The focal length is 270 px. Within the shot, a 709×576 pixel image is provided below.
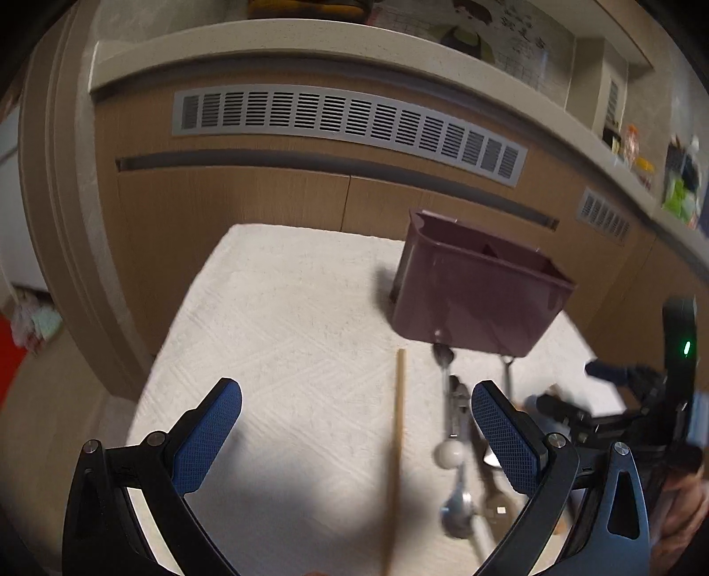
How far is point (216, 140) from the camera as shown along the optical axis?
1.065 feet

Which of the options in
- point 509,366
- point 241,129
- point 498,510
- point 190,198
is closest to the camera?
point 498,510

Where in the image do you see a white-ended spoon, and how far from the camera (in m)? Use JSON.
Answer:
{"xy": [448, 451], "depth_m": 0.167}

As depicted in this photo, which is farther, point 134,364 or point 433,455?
point 134,364

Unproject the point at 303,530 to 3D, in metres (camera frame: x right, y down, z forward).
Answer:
(-0.031, 0.138, 0.117)

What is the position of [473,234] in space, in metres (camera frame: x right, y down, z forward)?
(0.127, -0.070, 0.268)

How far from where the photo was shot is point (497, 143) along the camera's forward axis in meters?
0.351

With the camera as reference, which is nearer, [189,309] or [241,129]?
[189,309]

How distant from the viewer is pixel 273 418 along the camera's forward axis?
17.5 centimetres

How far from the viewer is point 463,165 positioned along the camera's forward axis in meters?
0.378

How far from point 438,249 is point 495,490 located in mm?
195

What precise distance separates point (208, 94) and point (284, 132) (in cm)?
14.4

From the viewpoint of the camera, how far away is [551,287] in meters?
0.210

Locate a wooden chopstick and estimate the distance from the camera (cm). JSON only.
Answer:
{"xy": [396, 448], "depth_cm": 17.4}

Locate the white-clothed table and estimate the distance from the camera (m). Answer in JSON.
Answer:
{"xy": [283, 319], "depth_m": 0.254}

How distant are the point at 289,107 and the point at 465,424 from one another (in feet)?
1.428

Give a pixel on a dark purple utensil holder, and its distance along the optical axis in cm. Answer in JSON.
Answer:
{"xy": [479, 292], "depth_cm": 22.4}

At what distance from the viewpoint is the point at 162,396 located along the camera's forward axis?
161mm

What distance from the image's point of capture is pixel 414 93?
307 millimetres

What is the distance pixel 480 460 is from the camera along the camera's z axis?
0.169 m

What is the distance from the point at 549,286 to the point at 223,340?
30.3 centimetres
